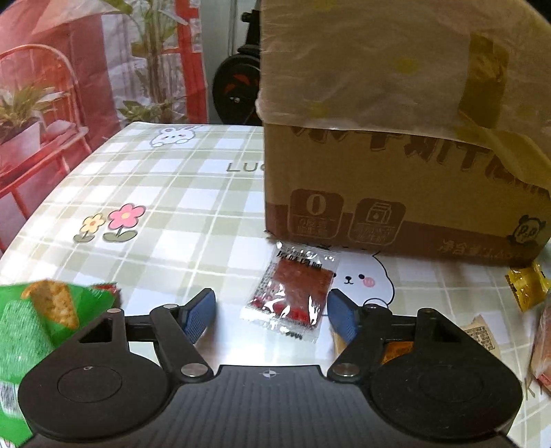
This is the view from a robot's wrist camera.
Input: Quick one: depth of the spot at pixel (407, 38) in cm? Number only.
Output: 8.9
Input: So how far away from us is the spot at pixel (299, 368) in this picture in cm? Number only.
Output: 6.2
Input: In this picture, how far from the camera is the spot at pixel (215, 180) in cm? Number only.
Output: 28.2
